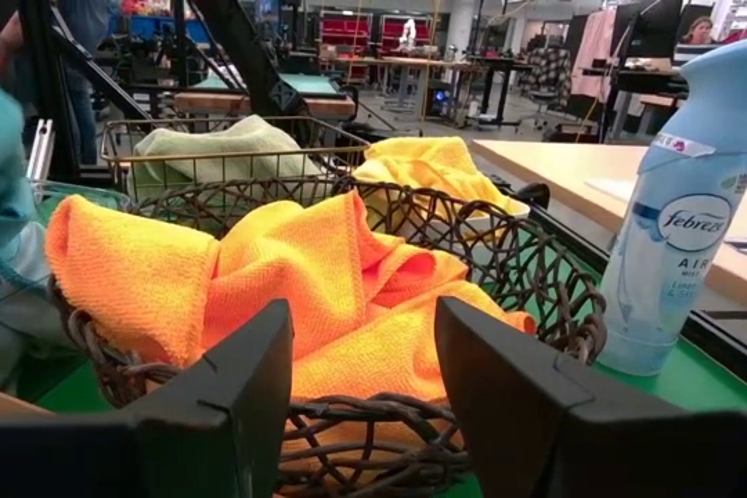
The distance from the fingertips to the glossy plastic spray bottle located at (685, 208) is 31 cm.
The dark woven wicker bowl located at (505, 284) is located 27 cm from the end effector's fingertips.
